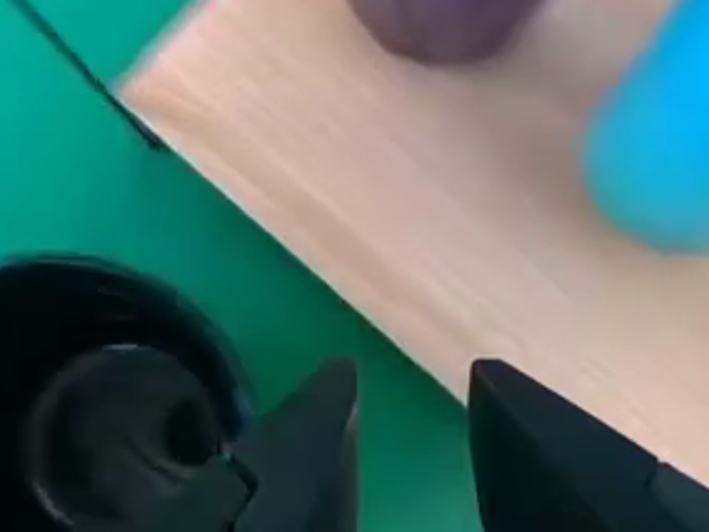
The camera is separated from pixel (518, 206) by 9.8 inches.
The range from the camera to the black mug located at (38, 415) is 10.8 inches.
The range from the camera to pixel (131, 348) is 10.8 inches.
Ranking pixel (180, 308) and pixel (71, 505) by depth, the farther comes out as pixel (71, 505).
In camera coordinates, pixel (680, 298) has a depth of 9.8 inches.
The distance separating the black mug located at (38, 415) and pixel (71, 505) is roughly 1.3 inches.
